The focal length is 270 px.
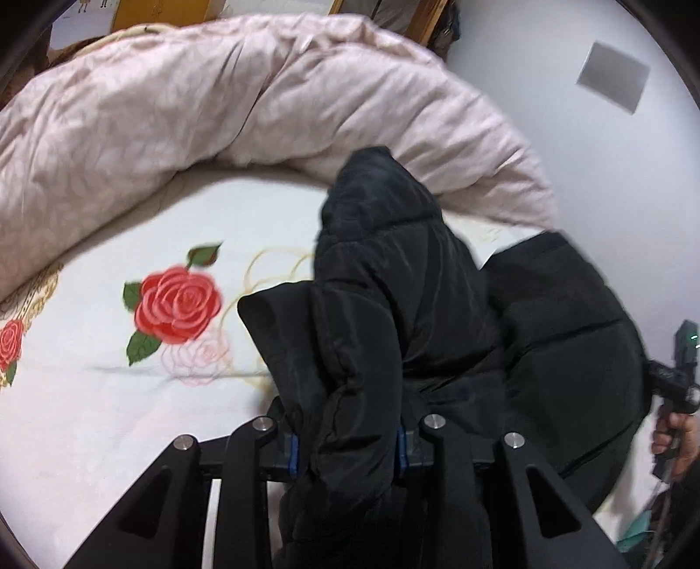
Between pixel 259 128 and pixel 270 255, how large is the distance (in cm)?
19.6

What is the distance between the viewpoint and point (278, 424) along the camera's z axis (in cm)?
8.4

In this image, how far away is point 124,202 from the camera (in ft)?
0.74

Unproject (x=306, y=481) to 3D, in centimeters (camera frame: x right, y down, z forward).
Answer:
(-1.3, 6.0, 7.4)

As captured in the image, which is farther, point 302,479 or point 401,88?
point 401,88

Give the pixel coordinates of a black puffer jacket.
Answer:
[394, 285]

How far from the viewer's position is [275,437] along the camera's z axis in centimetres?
8.0

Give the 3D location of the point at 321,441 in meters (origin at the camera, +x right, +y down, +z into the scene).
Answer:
(-0.008, 0.047, 0.081)

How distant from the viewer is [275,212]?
12.63 inches

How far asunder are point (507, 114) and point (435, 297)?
1673 mm

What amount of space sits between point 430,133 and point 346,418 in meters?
0.42

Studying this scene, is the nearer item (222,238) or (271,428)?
(271,428)

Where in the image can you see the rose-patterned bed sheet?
(110, 416)

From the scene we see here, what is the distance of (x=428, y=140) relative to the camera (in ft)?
1.15

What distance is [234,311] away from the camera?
0.734ft

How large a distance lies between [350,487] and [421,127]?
0.44 meters

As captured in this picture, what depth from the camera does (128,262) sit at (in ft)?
0.70

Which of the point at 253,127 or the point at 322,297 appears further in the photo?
the point at 253,127

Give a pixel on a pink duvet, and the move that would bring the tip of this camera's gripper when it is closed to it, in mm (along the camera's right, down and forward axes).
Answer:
(219, 110), offset (-164, -281, 125)

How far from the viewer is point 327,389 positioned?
0.10m
